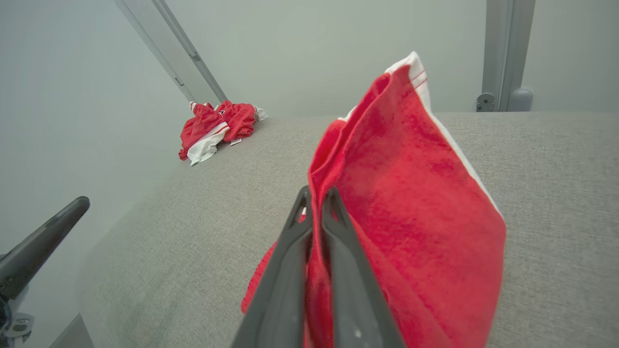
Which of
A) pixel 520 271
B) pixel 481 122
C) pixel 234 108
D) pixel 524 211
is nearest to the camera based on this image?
pixel 520 271

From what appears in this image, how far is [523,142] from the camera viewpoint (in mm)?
254

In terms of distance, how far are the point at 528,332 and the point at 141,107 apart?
1.082 m

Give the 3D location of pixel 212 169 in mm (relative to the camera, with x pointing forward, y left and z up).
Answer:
(466, 189, 5)

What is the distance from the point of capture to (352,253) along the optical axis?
2.72 inches

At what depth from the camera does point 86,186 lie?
0.742 m

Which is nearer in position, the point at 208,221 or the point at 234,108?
the point at 208,221

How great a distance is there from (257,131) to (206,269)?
12.61 inches

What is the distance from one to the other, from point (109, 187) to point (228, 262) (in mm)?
782

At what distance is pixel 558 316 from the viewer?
14.4 centimetres

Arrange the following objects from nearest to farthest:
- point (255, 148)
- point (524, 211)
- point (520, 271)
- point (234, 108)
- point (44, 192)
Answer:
point (520, 271), point (524, 211), point (255, 148), point (234, 108), point (44, 192)

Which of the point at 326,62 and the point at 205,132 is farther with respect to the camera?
the point at 326,62

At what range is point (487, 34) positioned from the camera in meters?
0.461

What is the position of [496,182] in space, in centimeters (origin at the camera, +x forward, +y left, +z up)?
(22.6, -18.0, -1.0)

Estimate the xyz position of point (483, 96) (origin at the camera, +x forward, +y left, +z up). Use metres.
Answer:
(0.542, -0.402, 0.176)

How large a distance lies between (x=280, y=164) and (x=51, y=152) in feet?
2.527

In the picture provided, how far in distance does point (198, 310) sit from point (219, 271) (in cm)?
4.3

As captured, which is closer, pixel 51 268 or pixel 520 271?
pixel 520 271

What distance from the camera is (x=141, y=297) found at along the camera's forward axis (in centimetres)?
30.9

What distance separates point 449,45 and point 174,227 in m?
0.646

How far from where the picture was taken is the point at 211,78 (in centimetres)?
102.5

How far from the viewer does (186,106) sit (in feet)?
3.194

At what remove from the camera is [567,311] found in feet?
0.470
